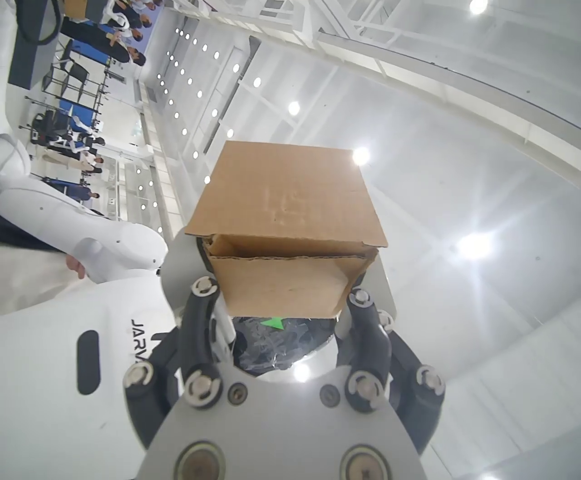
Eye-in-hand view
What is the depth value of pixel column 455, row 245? 5.21 metres.
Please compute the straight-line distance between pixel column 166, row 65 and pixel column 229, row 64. 2.57 metres.
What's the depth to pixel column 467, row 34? 4.26 metres.
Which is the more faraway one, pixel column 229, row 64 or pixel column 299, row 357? Pixel column 229, row 64.
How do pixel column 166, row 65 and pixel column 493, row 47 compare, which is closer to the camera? Pixel column 493, row 47.
